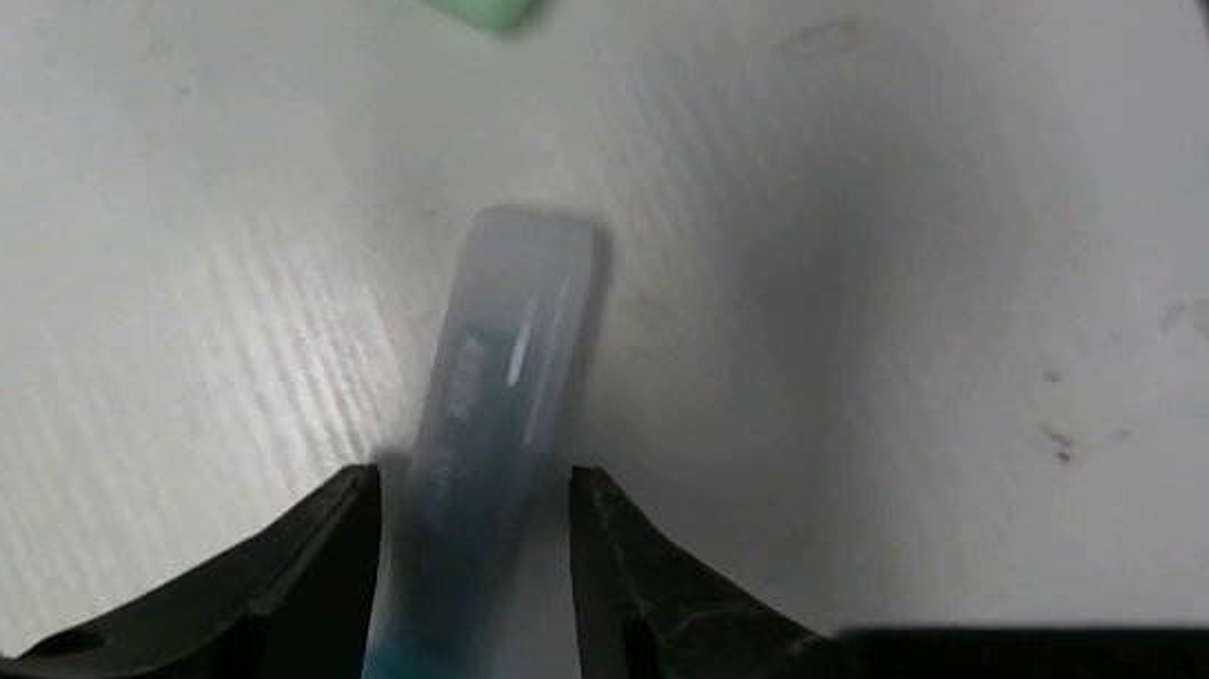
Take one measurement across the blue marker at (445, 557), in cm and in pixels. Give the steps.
Real span ≈ 2.0 cm
Opposite edges: (393, 545), (508, 573)
Span in pixels = √((508 − 393)² + (573 − 545)²) = 118 px
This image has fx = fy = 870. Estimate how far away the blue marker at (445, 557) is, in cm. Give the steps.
Depth = focal length × real span / span in pixels = 870 × 2.0 / 118 = 14.7 cm
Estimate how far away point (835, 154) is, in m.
0.14
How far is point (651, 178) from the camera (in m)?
0.15
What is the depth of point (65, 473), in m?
0.16
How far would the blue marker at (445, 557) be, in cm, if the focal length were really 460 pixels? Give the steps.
Depth = focal length × real span / span in pixels = 460 × 2.0 / 118 = 7.8 cm
